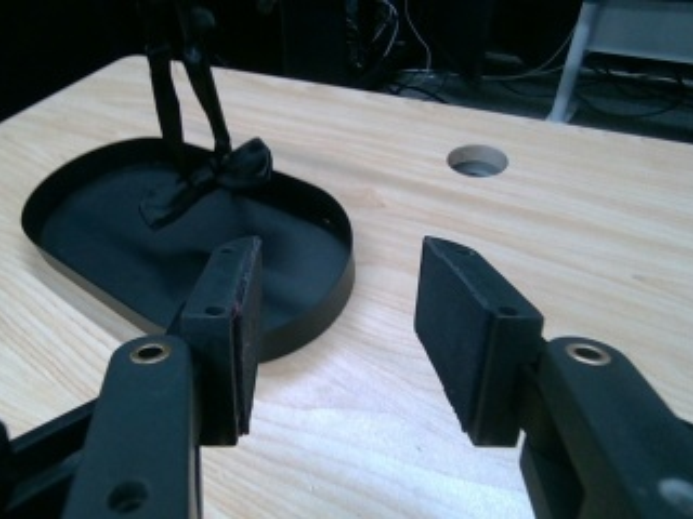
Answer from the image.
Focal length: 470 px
Question: Depth estimate for pixel (206, 362), please. No need to be exact.
Answer: 7 cm

Question: please estimate depth for pixel (559, 120)
No need to be exact.
Answer: 159 cm

Question: Is pixel (33, 78) nearer to the camera than the black oval tray near (328, 297), or the other way round?
Answer: The black oval tray near (328, 297)

Question: How far away from the viewer does pixel (120, 208) sit? No need to be exact.
Answer: 40 cm

Question: Give me the range from the camera to pixel (115, 107). No need to be exact.
Answer: 55 cm

Question: Which sits further from the lens, pixel (561, 42) or pixel (681, 254)?
Answer: Pixel (561, 42)

